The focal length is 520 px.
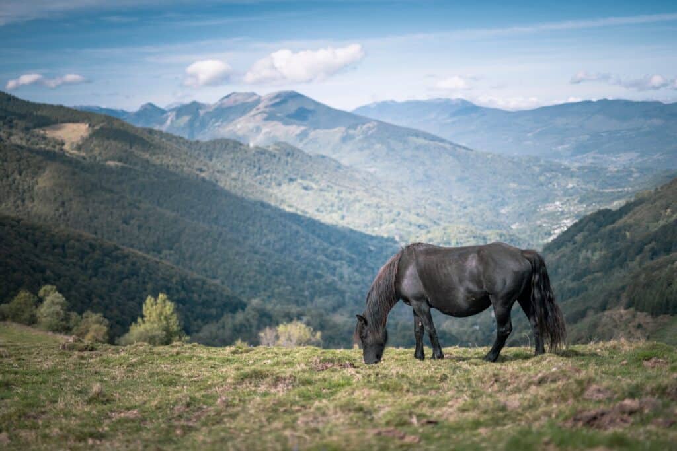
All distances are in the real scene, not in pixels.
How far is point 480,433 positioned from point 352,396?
3.30 meters

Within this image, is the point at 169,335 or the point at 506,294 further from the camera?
the point at 169,335

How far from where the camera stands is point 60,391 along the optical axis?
13.7 m

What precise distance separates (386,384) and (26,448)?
722cm

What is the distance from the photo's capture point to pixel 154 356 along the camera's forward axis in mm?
19000

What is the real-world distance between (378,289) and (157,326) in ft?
198

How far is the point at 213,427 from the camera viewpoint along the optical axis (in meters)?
9.94

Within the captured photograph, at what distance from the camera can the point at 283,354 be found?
1889 centimetres

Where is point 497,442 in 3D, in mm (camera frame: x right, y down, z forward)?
(2383, 3259, 7727)

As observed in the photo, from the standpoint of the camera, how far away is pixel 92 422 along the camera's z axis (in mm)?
10852

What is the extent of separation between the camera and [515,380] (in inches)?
438

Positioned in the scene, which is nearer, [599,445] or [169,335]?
[599,445]

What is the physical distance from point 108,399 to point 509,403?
30.5 feet

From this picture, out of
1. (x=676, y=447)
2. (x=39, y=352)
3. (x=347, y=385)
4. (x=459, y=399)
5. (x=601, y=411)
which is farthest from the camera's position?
(x=39, y=352)

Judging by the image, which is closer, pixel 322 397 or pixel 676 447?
pixel 676 447

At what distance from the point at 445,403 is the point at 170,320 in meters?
72.3

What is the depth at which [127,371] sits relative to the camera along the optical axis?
1625 centimetres

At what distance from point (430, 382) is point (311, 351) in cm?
770

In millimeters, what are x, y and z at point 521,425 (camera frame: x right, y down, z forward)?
(3033, 3324, 8555)

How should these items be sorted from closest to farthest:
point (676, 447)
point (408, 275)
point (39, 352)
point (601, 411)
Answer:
point (676, 447) < point (601, 411) < point (408, 275) < point (39, 352)

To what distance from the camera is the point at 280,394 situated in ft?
38.7

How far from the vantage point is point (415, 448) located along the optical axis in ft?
25.9

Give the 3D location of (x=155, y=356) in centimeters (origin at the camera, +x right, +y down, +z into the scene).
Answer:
(-681, 488, 1920)
